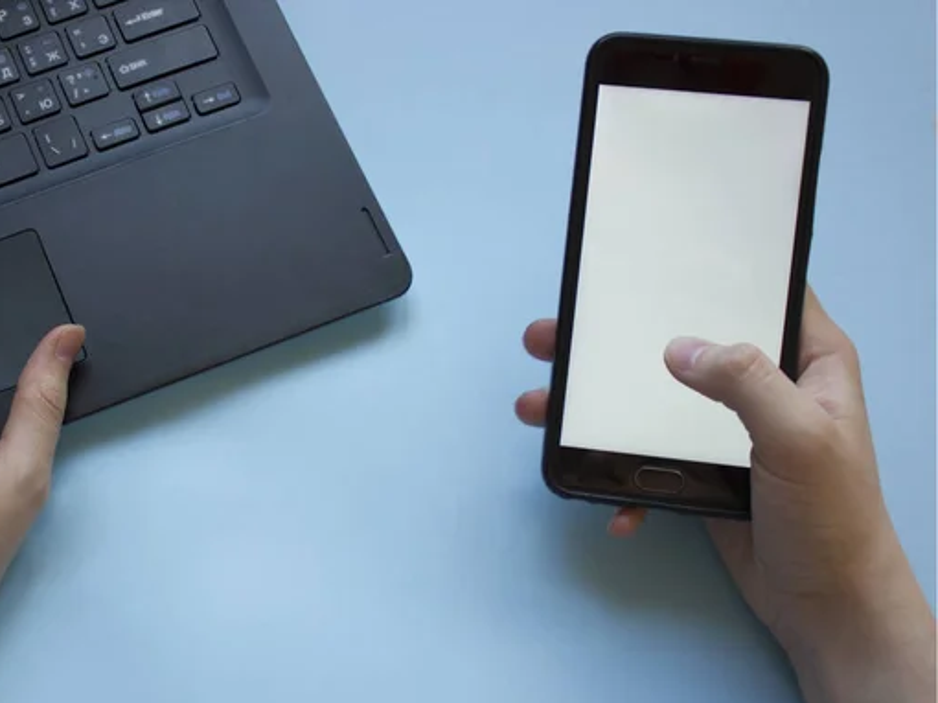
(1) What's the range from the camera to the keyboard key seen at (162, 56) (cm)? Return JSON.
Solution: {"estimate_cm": 61.3}
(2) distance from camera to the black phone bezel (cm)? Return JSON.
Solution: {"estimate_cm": 56.6}
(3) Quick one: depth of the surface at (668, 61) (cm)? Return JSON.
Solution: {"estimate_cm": 56.5}
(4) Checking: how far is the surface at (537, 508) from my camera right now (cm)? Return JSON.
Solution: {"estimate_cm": 59.4}
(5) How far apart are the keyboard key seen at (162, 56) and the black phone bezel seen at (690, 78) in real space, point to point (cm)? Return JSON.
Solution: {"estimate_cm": 18.7}
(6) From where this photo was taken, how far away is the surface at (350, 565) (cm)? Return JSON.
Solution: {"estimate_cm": 58.1}
